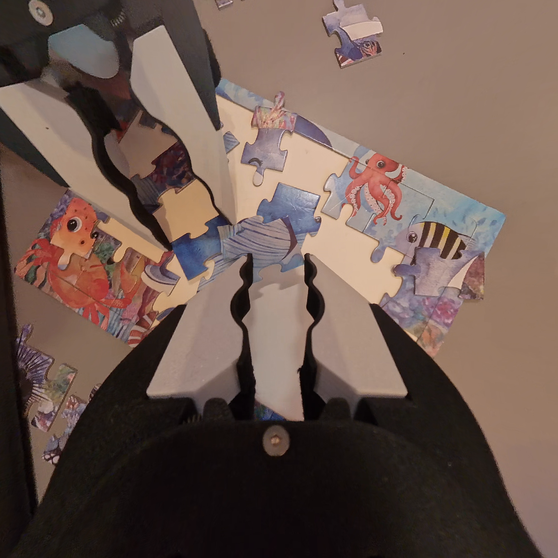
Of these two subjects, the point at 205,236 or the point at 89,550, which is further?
the point at 205,236

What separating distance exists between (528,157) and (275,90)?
0.195m

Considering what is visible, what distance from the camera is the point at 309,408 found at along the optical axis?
16.2cm

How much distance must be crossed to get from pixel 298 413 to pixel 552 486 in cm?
16.6

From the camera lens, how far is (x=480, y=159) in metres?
0.173

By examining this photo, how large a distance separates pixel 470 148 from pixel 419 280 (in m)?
0.107

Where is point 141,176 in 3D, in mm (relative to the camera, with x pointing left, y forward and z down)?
(109, 186, -81)

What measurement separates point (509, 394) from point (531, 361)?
0.027 m

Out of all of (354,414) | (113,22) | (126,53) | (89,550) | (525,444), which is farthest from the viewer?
(525,444)

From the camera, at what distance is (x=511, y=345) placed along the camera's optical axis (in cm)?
15.9

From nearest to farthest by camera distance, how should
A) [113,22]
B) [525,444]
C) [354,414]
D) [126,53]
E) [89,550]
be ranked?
[89,550], [354,414], [113,22], [126,53], [525,444]

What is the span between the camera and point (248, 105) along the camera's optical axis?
0.614ft

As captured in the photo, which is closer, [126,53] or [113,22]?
[113,22]

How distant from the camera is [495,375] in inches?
6.20

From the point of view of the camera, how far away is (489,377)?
6.20 inches

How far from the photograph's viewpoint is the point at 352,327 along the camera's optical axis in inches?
3.27

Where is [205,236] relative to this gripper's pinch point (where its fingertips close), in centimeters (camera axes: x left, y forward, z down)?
(5.6, 2.6, -1.7)

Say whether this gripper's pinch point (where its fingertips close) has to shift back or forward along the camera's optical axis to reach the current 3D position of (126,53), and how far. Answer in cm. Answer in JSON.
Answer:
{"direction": "back", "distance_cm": 4.3}

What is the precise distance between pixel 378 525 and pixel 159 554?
0.116ft

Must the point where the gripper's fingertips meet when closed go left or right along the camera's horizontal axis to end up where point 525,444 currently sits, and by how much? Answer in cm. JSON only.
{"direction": "right", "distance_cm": 15.9}

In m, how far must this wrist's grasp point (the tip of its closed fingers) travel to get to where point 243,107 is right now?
0.131

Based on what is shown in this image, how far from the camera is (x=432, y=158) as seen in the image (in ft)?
0.574

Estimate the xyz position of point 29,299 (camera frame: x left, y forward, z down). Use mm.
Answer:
(192, 180, 16)

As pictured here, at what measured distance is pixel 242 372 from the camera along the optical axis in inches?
2.82

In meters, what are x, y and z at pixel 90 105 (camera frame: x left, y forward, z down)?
(0.096, 0.119, -0.088)

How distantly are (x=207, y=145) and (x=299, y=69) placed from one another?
0.128 meters

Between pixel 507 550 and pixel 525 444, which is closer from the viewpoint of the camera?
pixel 507 550
